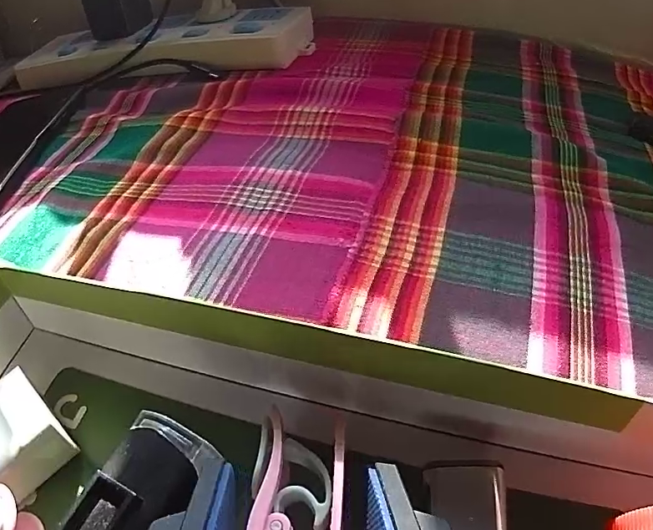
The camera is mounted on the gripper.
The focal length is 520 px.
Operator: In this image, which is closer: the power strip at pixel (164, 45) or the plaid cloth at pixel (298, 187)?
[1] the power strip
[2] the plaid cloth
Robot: 2
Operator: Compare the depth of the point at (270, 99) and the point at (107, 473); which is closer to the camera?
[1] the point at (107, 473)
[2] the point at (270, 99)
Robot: 1
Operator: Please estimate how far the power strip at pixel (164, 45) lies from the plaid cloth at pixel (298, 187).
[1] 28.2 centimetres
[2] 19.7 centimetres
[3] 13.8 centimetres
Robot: 2
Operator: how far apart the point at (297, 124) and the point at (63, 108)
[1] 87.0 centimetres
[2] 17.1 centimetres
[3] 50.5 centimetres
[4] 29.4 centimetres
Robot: 2
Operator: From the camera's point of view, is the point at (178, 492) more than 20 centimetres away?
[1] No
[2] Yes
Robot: 1
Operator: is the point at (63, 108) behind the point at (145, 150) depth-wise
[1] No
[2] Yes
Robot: 2
